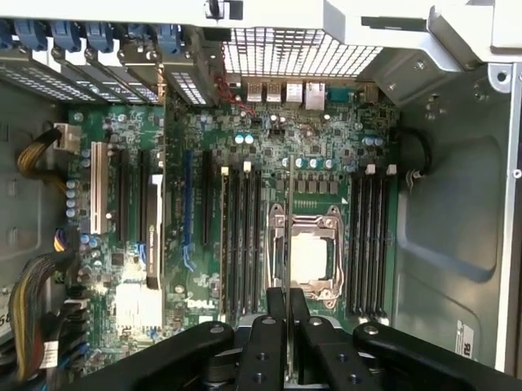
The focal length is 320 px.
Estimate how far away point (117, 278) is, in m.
0.314
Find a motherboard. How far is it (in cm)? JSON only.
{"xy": [183, 195], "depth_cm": 29.6}
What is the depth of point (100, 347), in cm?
31.5
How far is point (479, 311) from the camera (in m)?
0.191
